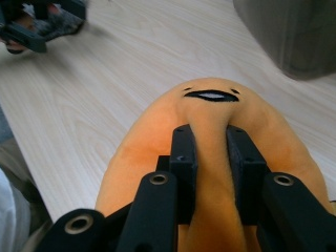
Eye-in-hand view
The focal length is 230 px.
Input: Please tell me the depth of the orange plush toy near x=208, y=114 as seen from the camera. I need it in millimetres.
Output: about 106 millimetres
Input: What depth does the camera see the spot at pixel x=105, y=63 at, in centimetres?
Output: about 34.6 centimetres
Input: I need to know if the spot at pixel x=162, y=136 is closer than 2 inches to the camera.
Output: no
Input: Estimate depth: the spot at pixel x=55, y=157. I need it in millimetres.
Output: about 263 millimetres
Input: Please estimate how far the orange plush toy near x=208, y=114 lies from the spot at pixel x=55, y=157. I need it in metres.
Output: about 0.217 metres
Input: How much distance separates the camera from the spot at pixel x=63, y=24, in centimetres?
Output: about 41.6 centimetres
